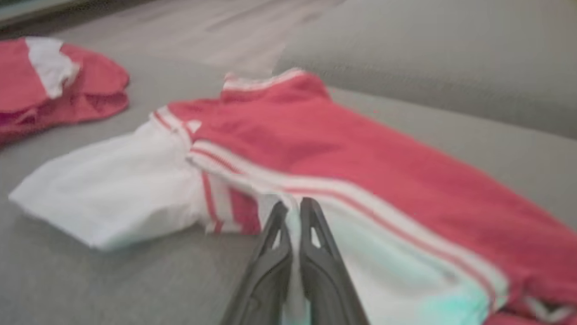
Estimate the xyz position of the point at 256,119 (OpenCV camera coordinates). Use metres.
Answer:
(-0.019, -0.026, 0.187)

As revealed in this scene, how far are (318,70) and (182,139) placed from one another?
0.340 meters

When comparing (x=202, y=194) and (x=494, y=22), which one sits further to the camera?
(x=494, y=22)

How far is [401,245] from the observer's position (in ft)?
0.364

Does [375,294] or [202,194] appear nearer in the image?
[375,294]

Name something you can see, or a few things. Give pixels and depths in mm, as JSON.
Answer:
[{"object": "garment", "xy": [362, 153], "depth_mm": 167}]

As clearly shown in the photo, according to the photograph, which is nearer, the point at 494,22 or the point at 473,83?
the point at 473,83

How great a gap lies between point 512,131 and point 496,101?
0.171 m

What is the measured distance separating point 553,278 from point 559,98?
391mm

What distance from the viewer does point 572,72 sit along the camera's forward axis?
0.410m

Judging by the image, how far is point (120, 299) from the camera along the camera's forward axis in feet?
0.479

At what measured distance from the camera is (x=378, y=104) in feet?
1.009

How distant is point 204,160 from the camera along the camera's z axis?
0.167 meters

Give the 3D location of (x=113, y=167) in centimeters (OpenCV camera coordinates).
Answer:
(-10.9, 0.3, 19.6)

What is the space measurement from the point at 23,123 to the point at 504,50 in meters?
0.581

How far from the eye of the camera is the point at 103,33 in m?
1.792

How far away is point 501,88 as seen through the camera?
0.410m

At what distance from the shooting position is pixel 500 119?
1.344 feet
